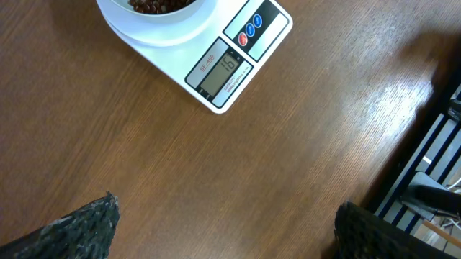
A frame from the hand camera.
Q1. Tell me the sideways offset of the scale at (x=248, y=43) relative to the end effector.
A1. right 2 cm

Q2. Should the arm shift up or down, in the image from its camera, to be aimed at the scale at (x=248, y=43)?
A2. up

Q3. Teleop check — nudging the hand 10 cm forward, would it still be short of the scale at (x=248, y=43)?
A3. yes

